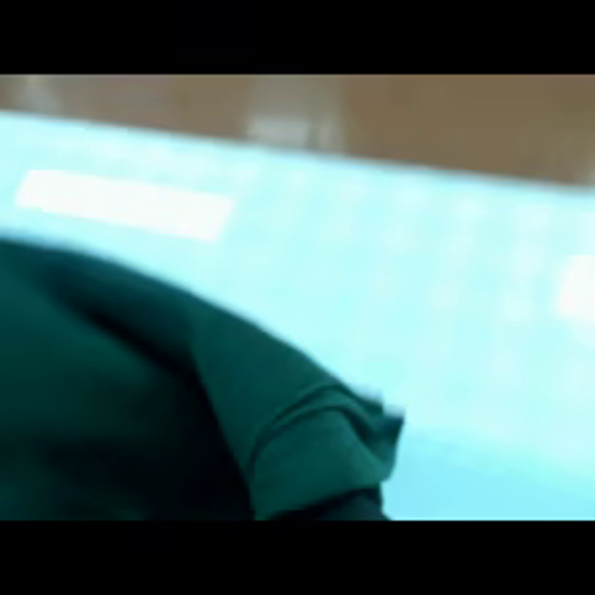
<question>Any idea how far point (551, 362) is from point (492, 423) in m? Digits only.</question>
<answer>0.100</answer>
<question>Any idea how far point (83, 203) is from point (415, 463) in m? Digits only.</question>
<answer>0.597</answer>
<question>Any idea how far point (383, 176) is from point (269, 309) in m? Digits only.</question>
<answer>0.252</answer>
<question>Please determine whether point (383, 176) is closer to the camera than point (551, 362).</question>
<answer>no</answer>
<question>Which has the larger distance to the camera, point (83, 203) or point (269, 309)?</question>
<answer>point (83, 203)</answer>
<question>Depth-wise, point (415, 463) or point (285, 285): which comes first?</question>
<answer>point (415, 463)</answer>
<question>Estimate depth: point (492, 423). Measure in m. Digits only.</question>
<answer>0.634</answer>
